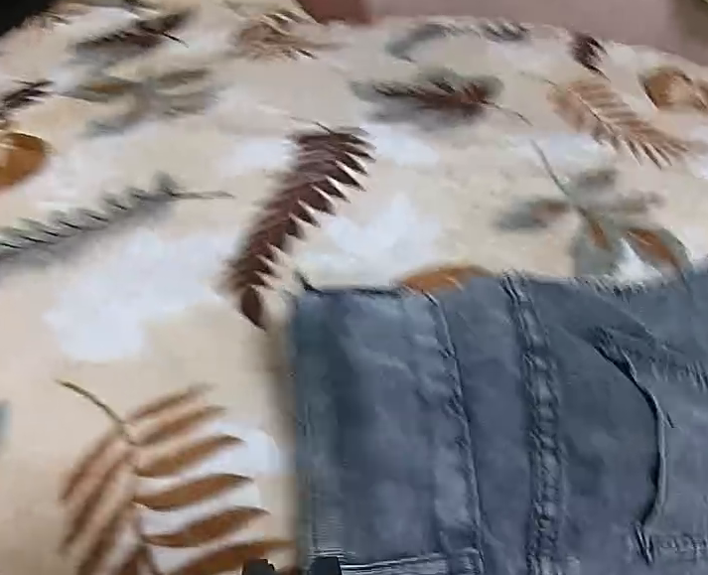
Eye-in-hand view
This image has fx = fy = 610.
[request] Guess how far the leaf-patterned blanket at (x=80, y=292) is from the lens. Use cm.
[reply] 34.0 cm
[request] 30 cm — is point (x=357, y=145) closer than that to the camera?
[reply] nope
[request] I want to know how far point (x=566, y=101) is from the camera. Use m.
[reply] 0.564 m
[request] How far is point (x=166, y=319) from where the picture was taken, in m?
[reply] 0.325 m
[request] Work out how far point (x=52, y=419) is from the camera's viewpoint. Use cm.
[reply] 27.4 cm
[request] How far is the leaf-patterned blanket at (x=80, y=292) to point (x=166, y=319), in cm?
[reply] 6.3 cm
